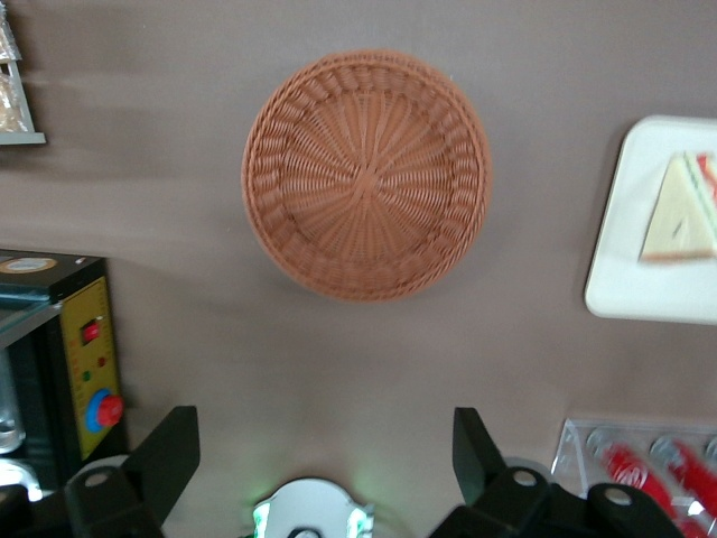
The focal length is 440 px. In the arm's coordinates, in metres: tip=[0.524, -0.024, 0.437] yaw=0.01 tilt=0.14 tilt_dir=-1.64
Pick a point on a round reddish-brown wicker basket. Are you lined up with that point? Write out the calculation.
Round reddish-brown wicker basket: at (366, 167)
Going straight down, the gripper lands at: (353, 217)
Gap right in the picture ≈ 0.018 m
Gap up in the picture ≈ 0.064 m
Picture right, in the arm's axes = (cos(yaw), sin(yaw)) = (cos(0.01), sin(0.01)) = (1.000, 0.010)
Picture up, in the arm's axes = (-sin(yaw), cos(yaw)) = (-0.010, 1.000)
Move = gap right × picture right + gap up × picture up = 0.018 × (1.000, 0.010) + 0.064 × (-0.010, 1.000) = (0.017, 0.064) m
Target = tip + move = (0.524, -0.024) + (0.017, 0.064) = (0.541, 0.040) m
Length of the move = √(0.017² + 0.064²) = 0.066 m
Lined up (within 0.02 m)? 0.066 ≥ 0.02, so no
